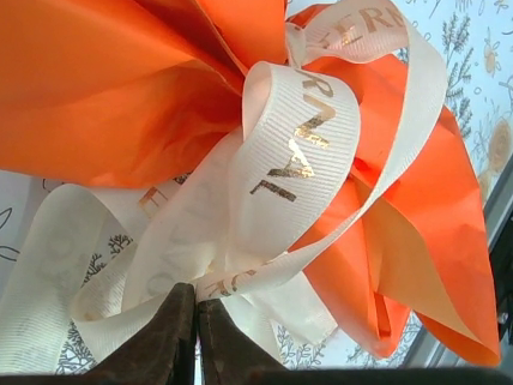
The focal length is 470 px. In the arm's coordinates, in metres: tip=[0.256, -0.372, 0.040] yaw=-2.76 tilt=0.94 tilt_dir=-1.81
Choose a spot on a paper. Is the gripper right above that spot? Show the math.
Paper: at (29, 56)
Spot straight below the gripper: (148, 279)
Gap right in the image ≈ -0.055 m
Gap up in the image ≈ 0.063 m
Image right, in the arm's axes = (cos(yaw), sin(yaw)) = (cos(-2.76), sin(-2.76)) = (-0.928, -0.372)
Image up, in the arm's axes = (-sin(yaw), cos(yaw)) = (0.372, -0.928)
Move = gap right × image right + gap up × image up = -0.055 × (-0.928, -0.372) + 0.063 × (0.372, -0.928) = (0.074, -0.038) m
Target = tip + move = (0.256, -0.372) + (0.074, -0.038) = (0.330, -0.410) m
Distance to move = √(0.074² + (-0.038)²) = 0.083 m
Lined up (within 0.02 m)? 0.083 ≥ 0.02, so no
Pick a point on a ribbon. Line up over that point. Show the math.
Ribbon: at (293, 152)
Spot straight below the gripper: (148, 279)
Gap right in the image ≈ -0.011 m, ignoring height (the point only appears right of the landing spot because of the viewpoint)
Gap up in the image ≈ 0.044 m
Image right, in the arm's axes = (cos(yaw), sin(yaw)) = (cos(-2.76), sin(-2.76)) = (-0.928, -0.372)
Image up, in the arm's axes = (-sin(yaw), cos(yaw)) = (0.372, -0.928)
Move = gap right × image right + gap up × image up = -0.011 × (-0.928, -0.372) + 0.044 × (0.372, -0.928) = (0.027, -0.037) m
Target = tip + move = (0.256, -0.372) + (0.027, -0.037) = (0.283, -0.409) m
Distance to move = √(0.027² + (-0.037)²) = 0.046 m
Already lined up (within 0.02 m)? 0.046 ≥ 0.02, so no
